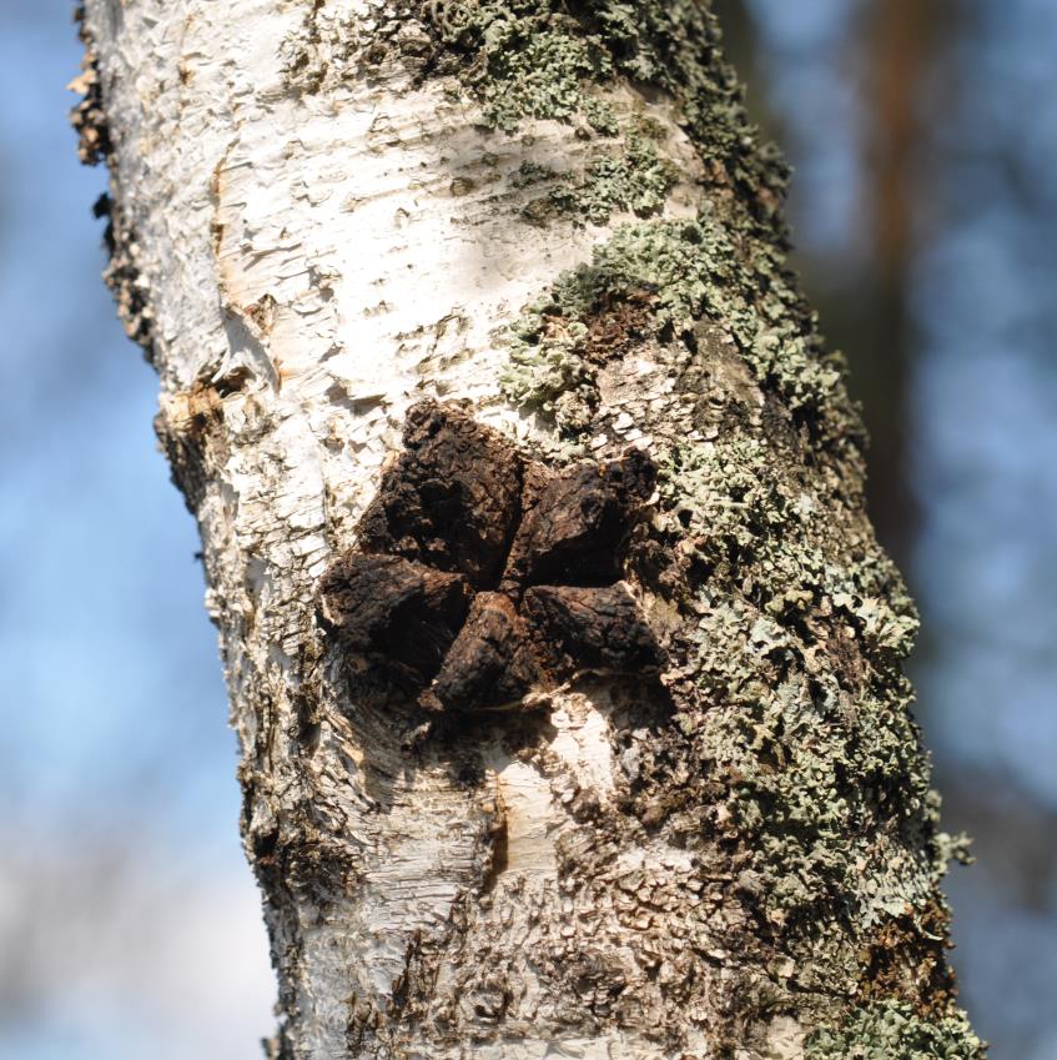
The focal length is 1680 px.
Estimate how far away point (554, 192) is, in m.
0.43
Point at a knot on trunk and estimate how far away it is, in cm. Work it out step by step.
Location: (488, 571)
Opposite edges: (323, 611), (640, 518)
Apparent size = √((640 − 323)² + (611 − 518)²) = 330 px
True size ≈ 7.8 cm
Distance from the camera = focal length × true size / apparent size = 1680 × 7.8 / 330 = 39.7 cm
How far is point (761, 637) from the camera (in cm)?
39.5
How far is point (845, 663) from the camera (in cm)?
41.1
